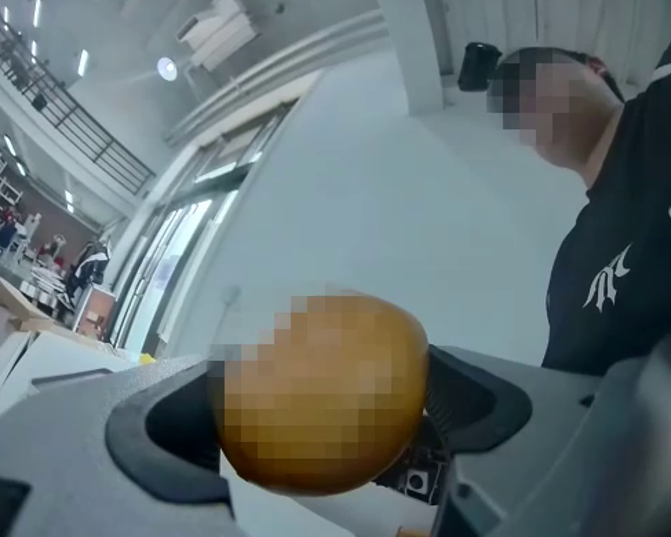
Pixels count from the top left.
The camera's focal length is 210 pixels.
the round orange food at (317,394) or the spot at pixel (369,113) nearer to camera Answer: The round orange food at (317,394)
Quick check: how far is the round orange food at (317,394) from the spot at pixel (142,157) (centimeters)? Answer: 616.1 cm
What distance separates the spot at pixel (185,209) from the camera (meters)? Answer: 2.406 m
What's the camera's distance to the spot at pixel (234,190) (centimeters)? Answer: 203.1 cm
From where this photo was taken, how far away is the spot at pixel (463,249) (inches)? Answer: 24.6 in
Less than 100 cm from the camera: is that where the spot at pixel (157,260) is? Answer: Nope
